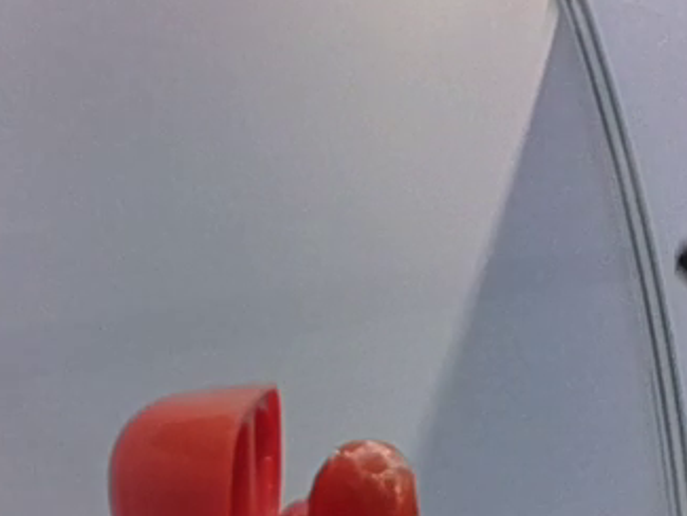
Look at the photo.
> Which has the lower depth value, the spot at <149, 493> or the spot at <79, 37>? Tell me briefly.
The spot at <149, 493> is closer to the camera.
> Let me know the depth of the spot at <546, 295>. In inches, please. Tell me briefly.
Around 33.7 in.
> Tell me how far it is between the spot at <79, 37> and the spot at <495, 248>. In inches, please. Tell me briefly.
Estimated: 19.9 in.
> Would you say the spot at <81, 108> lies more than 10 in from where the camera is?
Yep.
